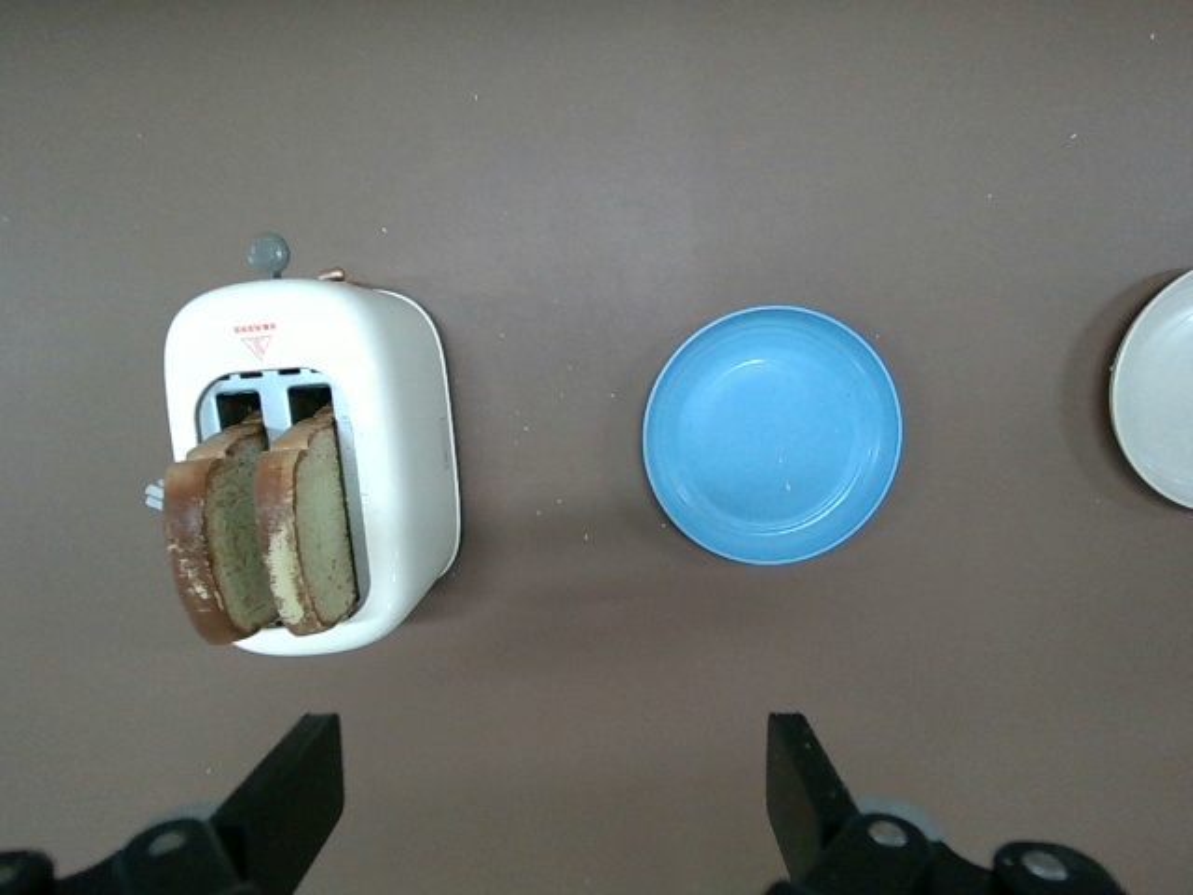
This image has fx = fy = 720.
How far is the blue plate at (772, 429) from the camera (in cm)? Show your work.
Physical span ≈ 19.8 cm
Edge pixels: (772, 306), (772, 564)
Apparent span = 564 - 306 = 258 px
Depth = focal length × physical span / apparent span = 720 × 19.8 / 258 = 55.3 cm
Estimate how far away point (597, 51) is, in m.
0.533
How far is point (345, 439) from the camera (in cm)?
41.1
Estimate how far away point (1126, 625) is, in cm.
59.2
